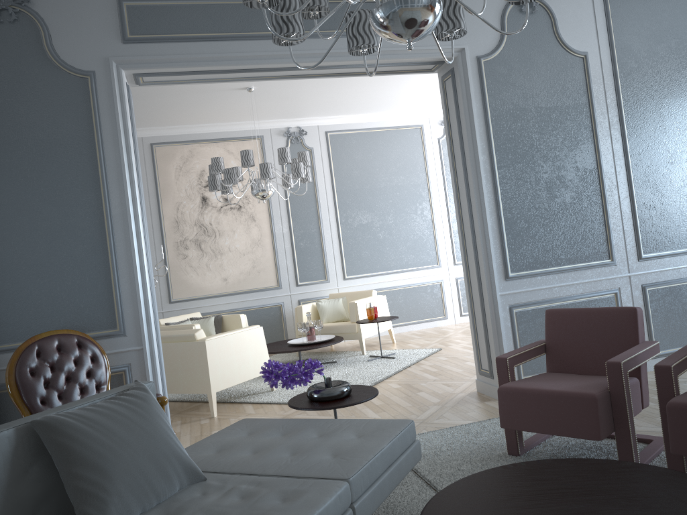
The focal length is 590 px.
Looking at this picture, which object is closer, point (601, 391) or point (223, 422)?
point (601, 391)

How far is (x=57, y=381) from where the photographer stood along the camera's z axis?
9.24ft

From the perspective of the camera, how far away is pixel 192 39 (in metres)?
3.36

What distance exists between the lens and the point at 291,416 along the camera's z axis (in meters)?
3.97

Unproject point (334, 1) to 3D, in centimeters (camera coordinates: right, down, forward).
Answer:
(-5, -148, 358)

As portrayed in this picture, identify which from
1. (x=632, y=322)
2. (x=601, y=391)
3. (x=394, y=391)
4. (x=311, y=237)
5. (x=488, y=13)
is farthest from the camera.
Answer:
(x=311, y=237)

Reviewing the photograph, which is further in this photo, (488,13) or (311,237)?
(311,237)

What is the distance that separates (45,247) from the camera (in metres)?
3.13

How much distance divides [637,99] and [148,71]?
126 inches

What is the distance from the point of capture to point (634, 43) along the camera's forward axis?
4095 mm

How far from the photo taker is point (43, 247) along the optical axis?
3123 mm

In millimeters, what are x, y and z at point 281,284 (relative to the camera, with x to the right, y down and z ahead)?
(-738, 447, 7077)

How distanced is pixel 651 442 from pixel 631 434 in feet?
1.20

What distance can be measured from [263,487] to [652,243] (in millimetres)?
3362

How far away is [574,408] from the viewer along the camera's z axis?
2374mm

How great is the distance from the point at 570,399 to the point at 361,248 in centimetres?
503

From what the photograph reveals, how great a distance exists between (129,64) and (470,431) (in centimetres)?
272

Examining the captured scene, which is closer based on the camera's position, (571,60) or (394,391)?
(571,60)

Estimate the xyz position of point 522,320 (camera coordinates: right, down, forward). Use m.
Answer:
(1.14, 0.47, 3.78)

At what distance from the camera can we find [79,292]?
10.4 feet

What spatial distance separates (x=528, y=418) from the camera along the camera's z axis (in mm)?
2518

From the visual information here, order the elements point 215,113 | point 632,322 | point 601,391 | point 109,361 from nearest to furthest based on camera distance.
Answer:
point 601,391 < point 632,322 < point 109,361 < point 215,113

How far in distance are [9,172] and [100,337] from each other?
3.22 ft
